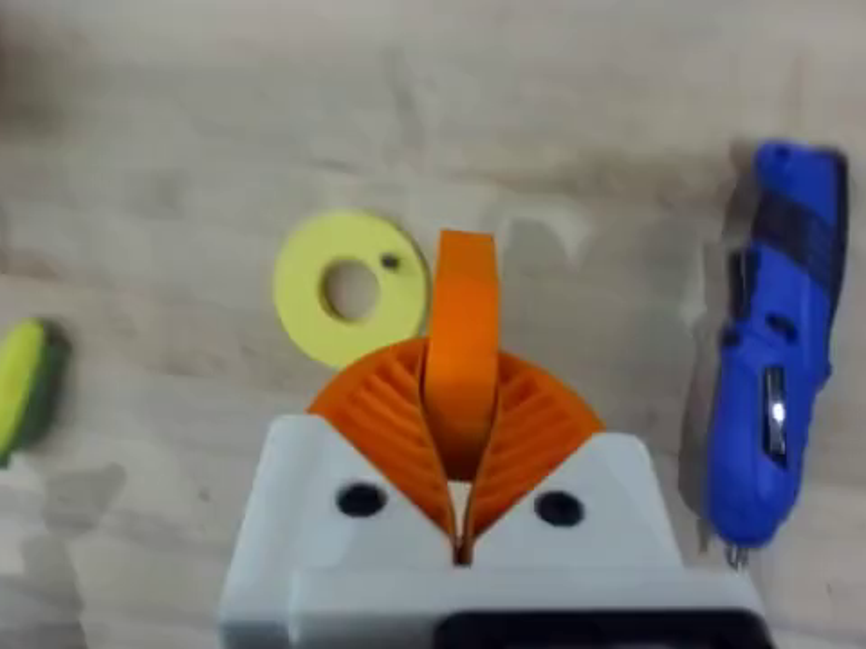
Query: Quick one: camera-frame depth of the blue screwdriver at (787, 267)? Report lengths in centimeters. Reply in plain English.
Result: 32.8 centimetres, roughly.
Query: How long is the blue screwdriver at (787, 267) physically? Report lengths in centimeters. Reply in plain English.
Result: Best guess, 20.8 centimetres.
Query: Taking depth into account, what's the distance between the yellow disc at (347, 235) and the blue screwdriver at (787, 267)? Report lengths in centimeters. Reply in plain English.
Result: About 23.2 centimetres apart.
